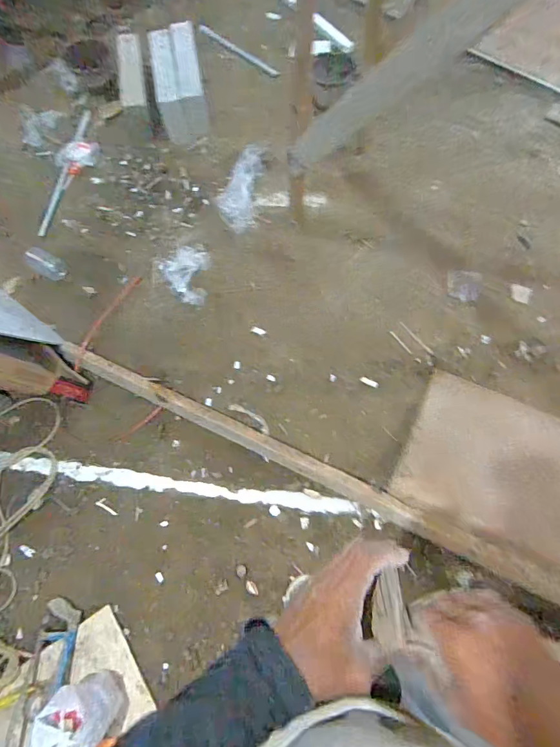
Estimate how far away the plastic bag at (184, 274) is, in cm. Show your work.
Edge pixels: (188, 245), (188, 304)
Actual size ≈ 24.4 cm
Apparent size = 304 - 245 = 59 px
Focal length ≈ 400 px
Depth = focal length × actual size / apparent size = 400 × 24.4 / 59 = 165.4 cm
